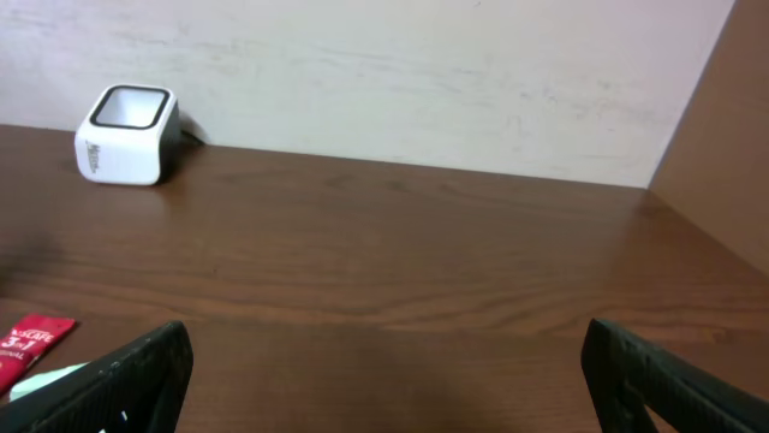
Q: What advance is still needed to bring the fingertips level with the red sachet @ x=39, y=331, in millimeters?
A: Around 138 mm
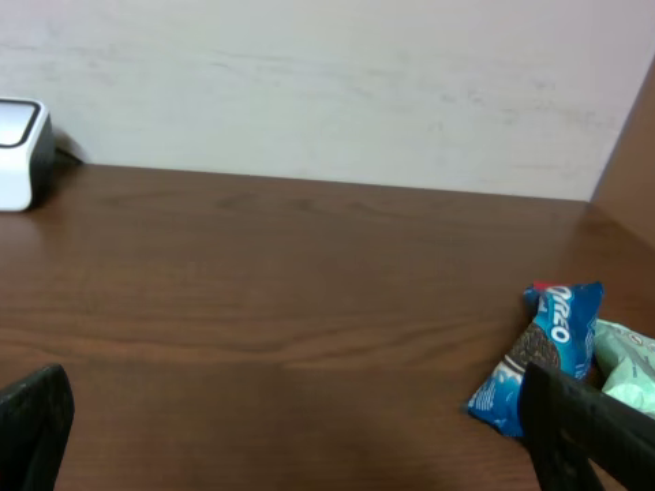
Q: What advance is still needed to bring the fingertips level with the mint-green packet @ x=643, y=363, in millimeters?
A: Around 198 mm
